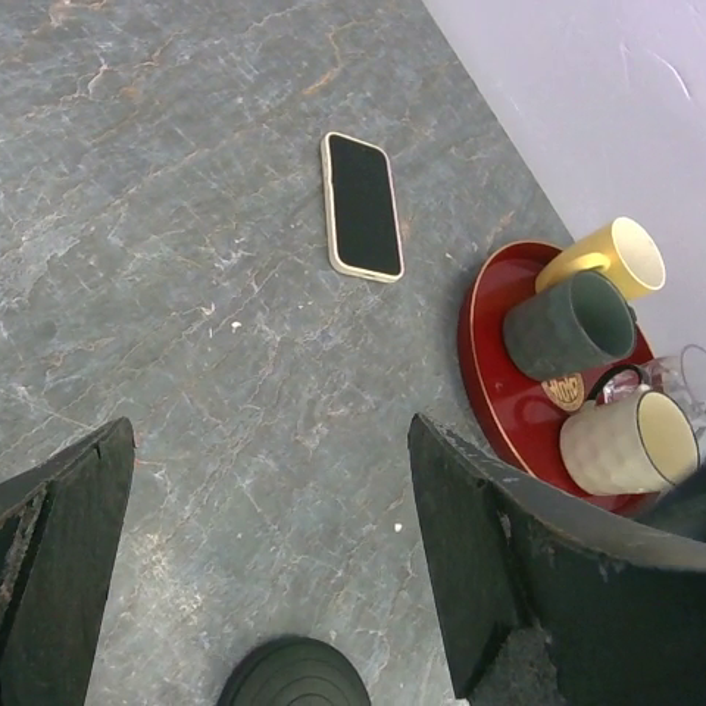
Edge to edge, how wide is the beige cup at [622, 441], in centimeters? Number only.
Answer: 11.7
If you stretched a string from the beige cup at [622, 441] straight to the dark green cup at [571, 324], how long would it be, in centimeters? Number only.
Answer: 11.3
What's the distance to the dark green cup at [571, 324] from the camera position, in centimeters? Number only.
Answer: 50.8
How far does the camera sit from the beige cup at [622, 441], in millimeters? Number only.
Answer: 505
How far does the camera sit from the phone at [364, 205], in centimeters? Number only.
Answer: 54.3
